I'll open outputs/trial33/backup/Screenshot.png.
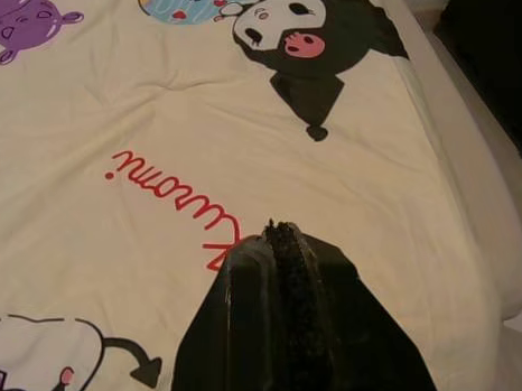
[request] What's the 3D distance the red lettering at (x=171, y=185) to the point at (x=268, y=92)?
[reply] 5.0 in.
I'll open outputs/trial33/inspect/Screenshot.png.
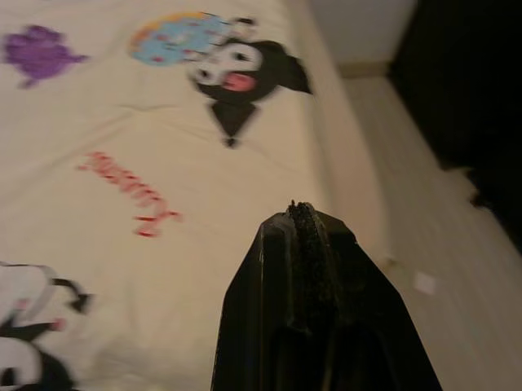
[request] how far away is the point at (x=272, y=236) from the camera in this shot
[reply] 3.2 in.
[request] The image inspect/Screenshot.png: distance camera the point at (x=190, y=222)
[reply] 14.0 in.
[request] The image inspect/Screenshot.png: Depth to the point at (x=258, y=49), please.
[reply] 19.5 in.
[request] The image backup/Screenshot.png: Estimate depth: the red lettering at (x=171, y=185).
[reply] 14.2 in.
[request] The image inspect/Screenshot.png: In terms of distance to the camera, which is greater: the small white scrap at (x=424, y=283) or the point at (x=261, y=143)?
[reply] The small white scrap at (x=424, y=283).
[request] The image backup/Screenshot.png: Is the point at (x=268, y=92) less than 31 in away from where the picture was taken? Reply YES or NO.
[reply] YES.
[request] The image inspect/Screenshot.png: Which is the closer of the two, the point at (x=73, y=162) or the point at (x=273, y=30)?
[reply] The point at (x=73, y=162).
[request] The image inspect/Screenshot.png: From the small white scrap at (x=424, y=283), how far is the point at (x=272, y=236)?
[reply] 35.3 in.
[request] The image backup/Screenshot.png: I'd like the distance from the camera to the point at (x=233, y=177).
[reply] 14.5 in.
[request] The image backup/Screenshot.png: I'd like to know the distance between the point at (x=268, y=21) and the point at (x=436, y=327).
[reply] 12.7 in.
